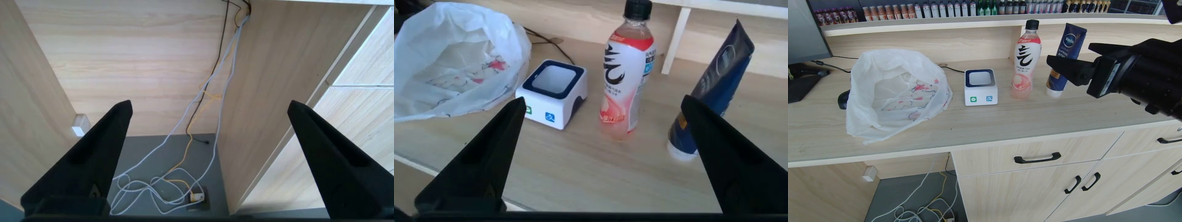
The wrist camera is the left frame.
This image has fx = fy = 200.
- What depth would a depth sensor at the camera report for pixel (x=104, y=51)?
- 76.6 centimeters.
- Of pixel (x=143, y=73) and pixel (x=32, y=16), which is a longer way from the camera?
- Pixel (x=143, y=73).
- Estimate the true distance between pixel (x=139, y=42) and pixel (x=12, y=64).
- 37.8 centimeters.
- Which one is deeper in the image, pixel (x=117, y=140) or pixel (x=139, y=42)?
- Pixel (x=139, y=42).
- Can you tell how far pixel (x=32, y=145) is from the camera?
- 69.0 centimeters.
